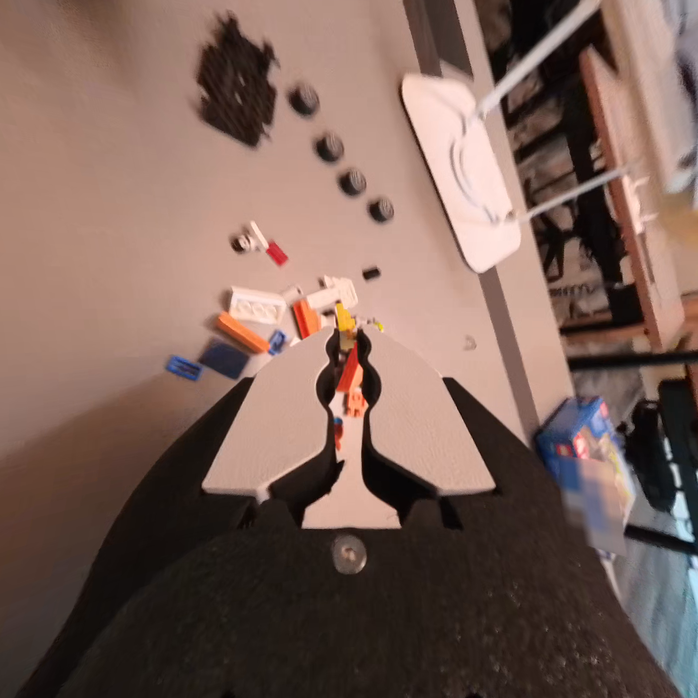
Who's farther from the camera here, the blue box at (581,445) or the bench at (94,226)?
blue box

Can you estimate how far the surface at (656,156) is from the white tray at (461,170)? [cm] Number only.
16.9

Can you measure the surface at (231,351) to the blue box at (581,445)? [cm] Number only.
41.1

Please tell me the depth of the white tray at (461,170) as seen from the camera. [cm] Number only.
34.5

What is the true 3D distance from the surface at (108,356) to the bench at (94,226)? [cm] Number only.
6.5

what is distance between the surface at (672,607) and the surface at (654,356)
[cm] Number only.
399.4

Is the surface at (231,351) farther from the camera than the surface at (654,356), or is it the other way around?
surface at (654,356)

Say the depth of the surface at (108,356). [cm] Number only.
14.2

